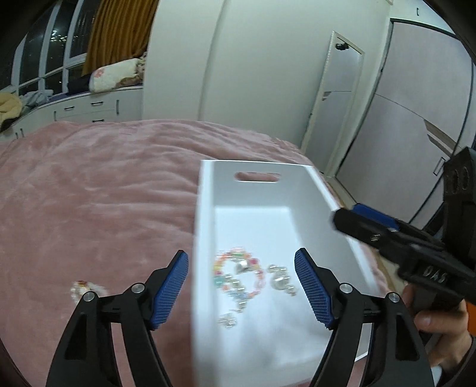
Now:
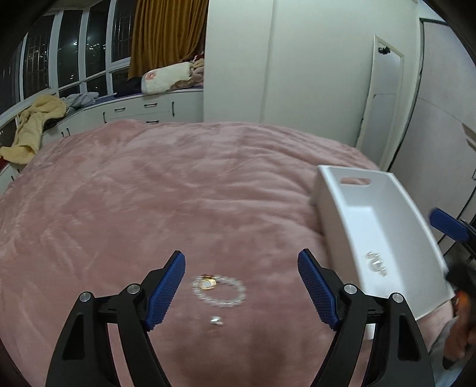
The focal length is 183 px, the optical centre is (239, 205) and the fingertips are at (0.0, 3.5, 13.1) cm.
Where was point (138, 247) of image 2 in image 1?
[37, 252]
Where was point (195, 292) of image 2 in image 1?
[72, 297]
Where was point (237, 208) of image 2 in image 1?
[121, 213]
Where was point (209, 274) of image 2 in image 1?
[84, 281]
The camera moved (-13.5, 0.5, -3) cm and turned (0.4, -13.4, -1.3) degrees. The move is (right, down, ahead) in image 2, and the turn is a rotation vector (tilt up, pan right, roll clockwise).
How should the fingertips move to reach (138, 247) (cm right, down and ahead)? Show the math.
In image 1: (37, 252)
Lens distortion: too large to triangulate
Estimated depth ≈ 25.7 cm
Right of the camera ≈ -16.3 cm
Down from the camera ≈ 6.8 cm
Offset = (right, down, depth) − fingertips = (-16.3, 6.8, 25.7) − (0.0, 3.5, 13.1) = (-16.3, 3.3, 12.6) cm
Would the fingertips close on that exact spot? no
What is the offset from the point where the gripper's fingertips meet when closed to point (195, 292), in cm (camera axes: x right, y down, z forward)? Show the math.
In image 1: (72, 297)
Lens distortion: too large to triangulate
Estimated depth ≈ 22.5 cm
Right of the camera ≈ -6.0 cm
Down from the camera ≈ 11.9 cm
Offset = (right, down, depth) − fingertips = (-6.0, 11.9, 22.5) − (0.0, 3.5, 13.1) = (-6.0, 8.4, 9.4) cm
Would the fingertips close on that exact spot? no
